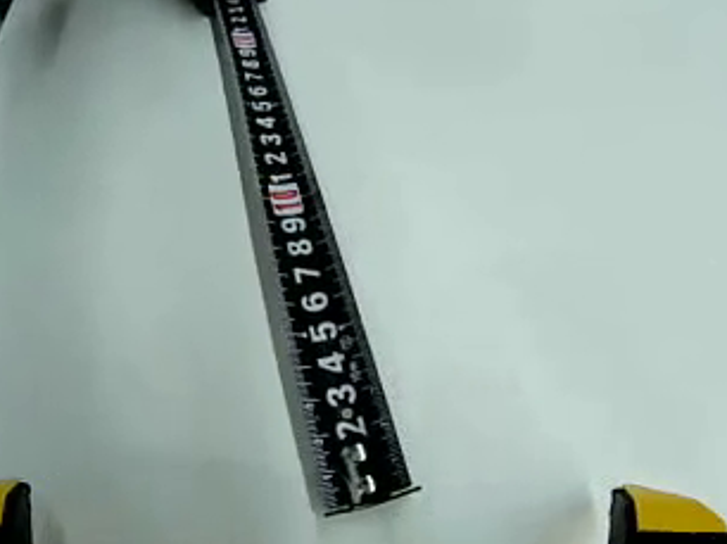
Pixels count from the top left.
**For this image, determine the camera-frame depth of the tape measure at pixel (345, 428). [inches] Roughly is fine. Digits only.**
5

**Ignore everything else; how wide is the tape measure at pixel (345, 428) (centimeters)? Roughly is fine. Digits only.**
3

